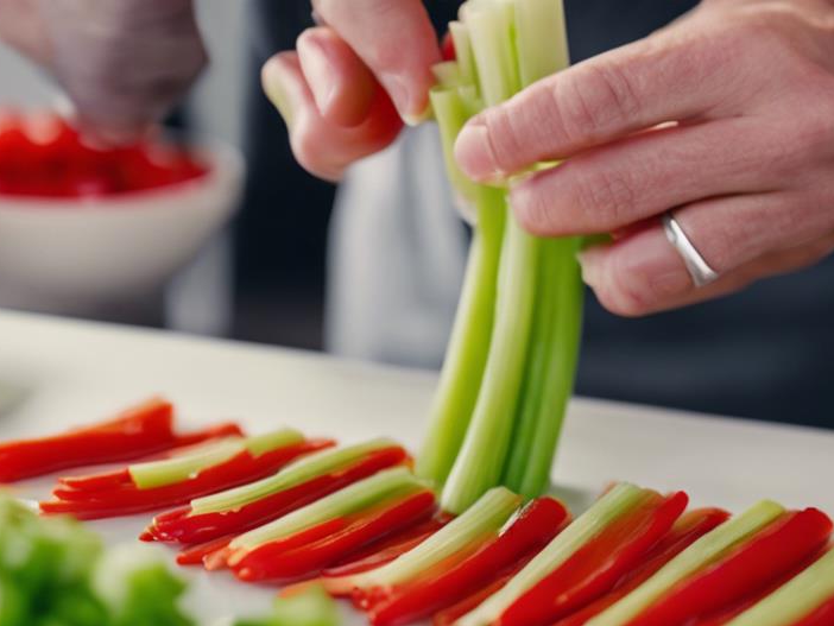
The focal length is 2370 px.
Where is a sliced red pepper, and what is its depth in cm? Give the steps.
Pixel: (185, 487)
Edge pixels: (44, 511), (334, 442)
Size in the image = √((334 - 44)² + (511 - 442)²) = 298 px
Actual size ≈ 8.2 cm
Depth = focal length × actual size / size in the image = 2370 × 8.2 / 298 = 65.2 cm
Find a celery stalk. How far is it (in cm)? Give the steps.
Pixel: (497, 375)
Edge pixels: (461, 511), (529, 234)
Size in the image = √((529 - 461)² + (511 - 234)²) = 285 px
Actual size ≈ 7.9 cm
Depth = focal length × actual size / size in the image = 2370 × 7.9 / 285 = 65.7 cm
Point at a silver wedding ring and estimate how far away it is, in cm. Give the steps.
Pixel: (687, 252)
Edge pixels: (662, 214), (709, 283)
Size in the image = √((709 - 662)² + (283 - 214)²) = 83 px
Actual size ≈ 2.2 cm
Depth = focal length × actual size / size in the image = 2370 × 2.2 / 83 = 62.8 cm
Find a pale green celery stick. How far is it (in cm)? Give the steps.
Pixel: (467, 313)
Edge pixels: (438, 485), (453, 94)
Size in the image = √((453 - 438)² + (485 - 94)²) = 391 px
Actual size ≈ 11.1 cm
Depth = focal length × actual size / size in the image = 2370 × 11.1 / 391 = 67.3 cm
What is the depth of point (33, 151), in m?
0.998
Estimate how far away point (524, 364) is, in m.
0.666
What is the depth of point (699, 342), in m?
0.852
